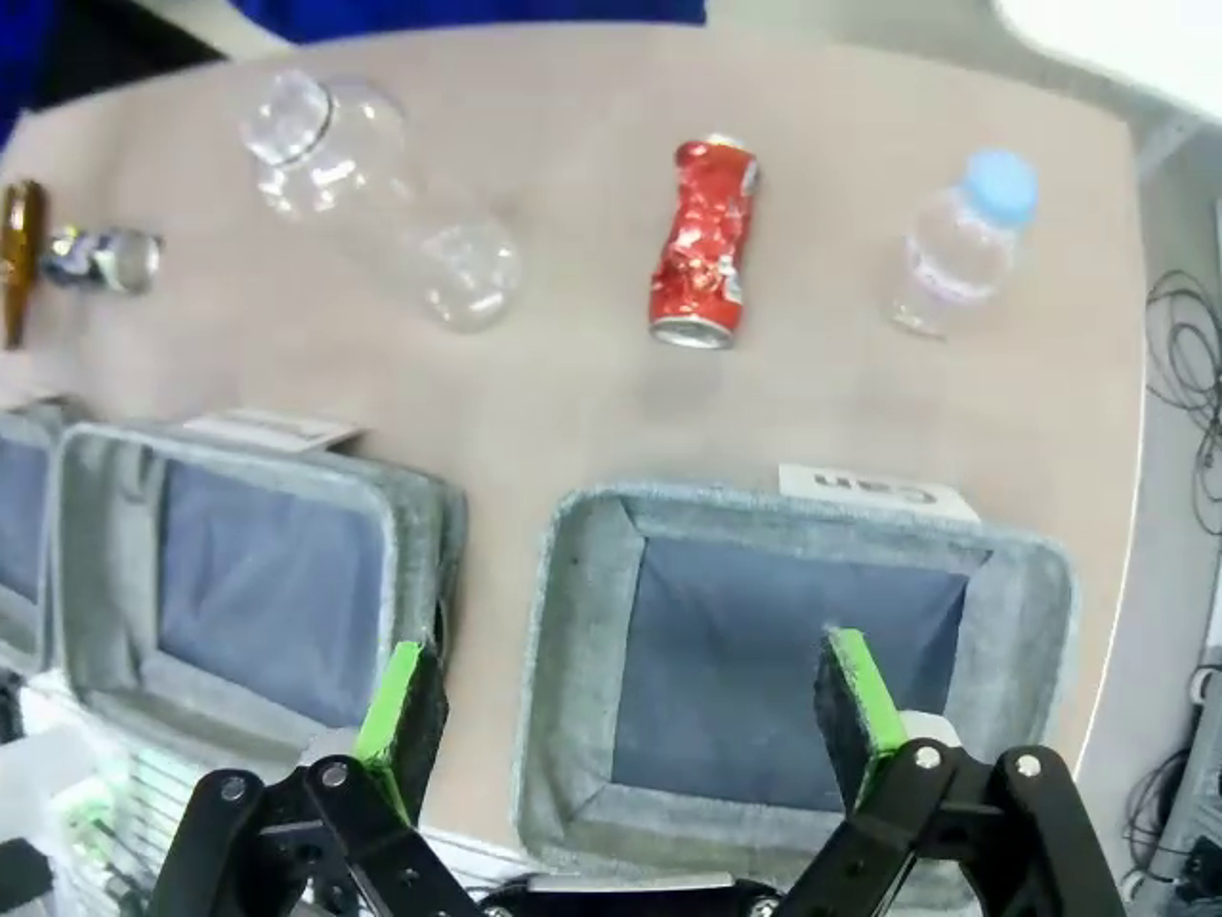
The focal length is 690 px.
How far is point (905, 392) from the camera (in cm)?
40.2
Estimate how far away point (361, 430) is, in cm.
45.6
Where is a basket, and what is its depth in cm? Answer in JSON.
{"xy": [573, 652], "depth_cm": 40.9}
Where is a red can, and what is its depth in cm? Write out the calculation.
Location: (699, 243)
Edges: (668, 237), (744, 246)
Size in the image = √((744 − 668)² + (246 − 237)²) = 77 px
Real size ≈ 4.6 cm
Depth = focal length × real size ÷ size in the image = 690 × 4.6 ÷ 77 = 41.2 cm
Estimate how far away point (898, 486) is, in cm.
38.4
